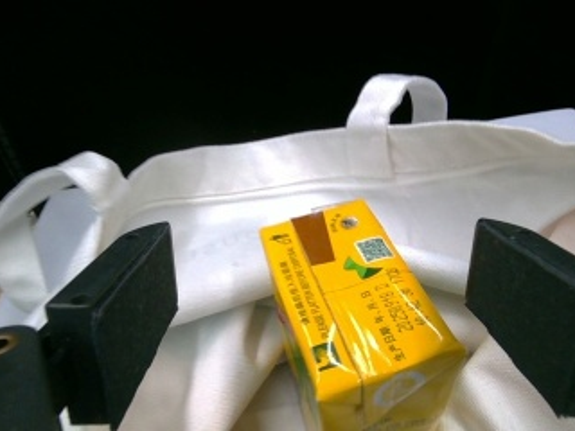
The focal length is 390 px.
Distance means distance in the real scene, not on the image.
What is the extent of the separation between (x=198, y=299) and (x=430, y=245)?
0.113m

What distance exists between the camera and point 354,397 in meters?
0.094

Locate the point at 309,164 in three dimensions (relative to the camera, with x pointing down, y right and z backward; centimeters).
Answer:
(-3.0, 1.3, -22.5)

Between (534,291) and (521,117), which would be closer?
(534,291)

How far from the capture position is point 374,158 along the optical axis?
0.647 feet

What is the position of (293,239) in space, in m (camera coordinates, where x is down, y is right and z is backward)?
(0.008, 0.002, -0.129)

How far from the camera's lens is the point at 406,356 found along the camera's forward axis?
0.095m

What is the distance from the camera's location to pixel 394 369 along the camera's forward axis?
0.305 feet

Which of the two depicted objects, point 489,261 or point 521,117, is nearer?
point 489,261

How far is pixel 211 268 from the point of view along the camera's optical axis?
0.180 m

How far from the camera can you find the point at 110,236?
0.166 m

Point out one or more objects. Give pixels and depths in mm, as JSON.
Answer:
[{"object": "carton", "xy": [358, 304], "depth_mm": 106}, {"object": "bag", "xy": [268, 196], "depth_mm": 230}]

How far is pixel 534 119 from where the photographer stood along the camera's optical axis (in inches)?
14.50

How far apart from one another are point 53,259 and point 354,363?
10.84 inches

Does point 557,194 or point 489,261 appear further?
point 557,194

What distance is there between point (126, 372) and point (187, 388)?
0.109 meters

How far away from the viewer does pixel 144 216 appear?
0.683ft

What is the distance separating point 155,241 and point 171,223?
13.5 centimetres
